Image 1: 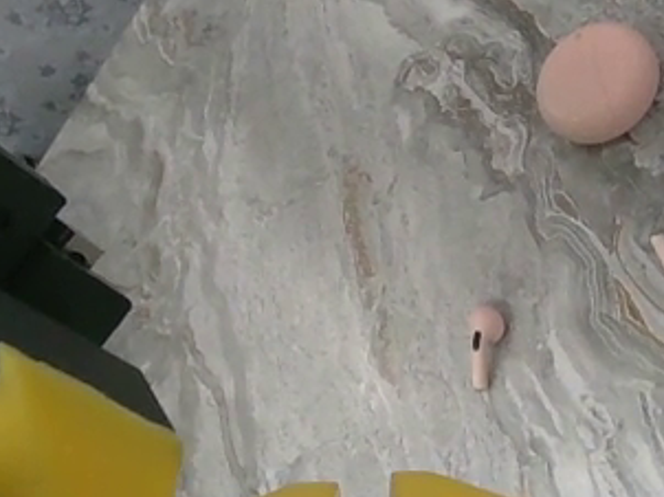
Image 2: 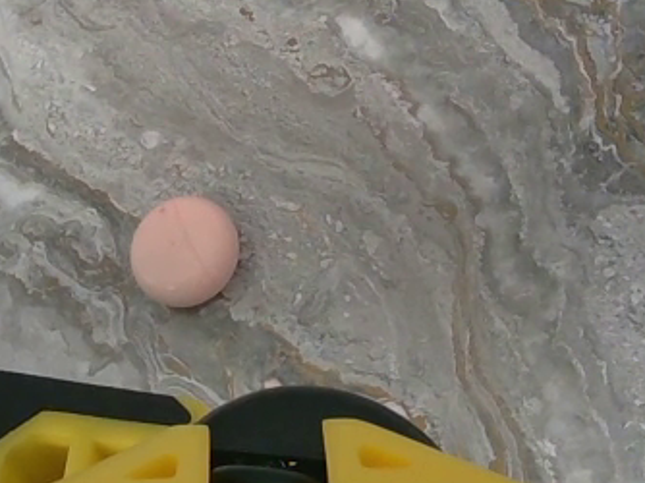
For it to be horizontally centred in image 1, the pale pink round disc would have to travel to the left.
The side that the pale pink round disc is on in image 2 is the left.
